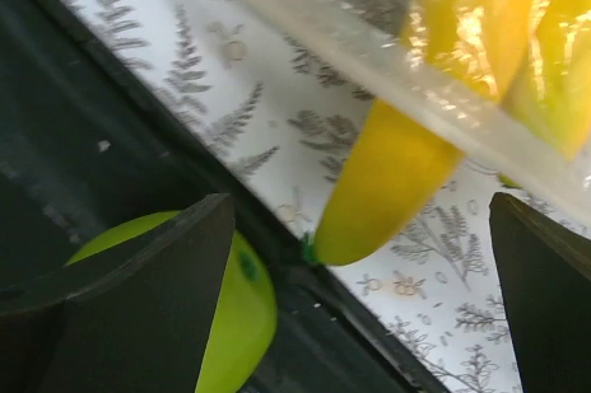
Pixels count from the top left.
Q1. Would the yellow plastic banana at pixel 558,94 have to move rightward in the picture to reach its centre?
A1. no

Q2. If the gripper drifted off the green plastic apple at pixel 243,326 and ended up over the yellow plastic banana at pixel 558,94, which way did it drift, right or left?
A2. right

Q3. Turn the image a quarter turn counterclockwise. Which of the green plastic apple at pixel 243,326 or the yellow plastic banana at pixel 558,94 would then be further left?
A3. the yellow plastic banana

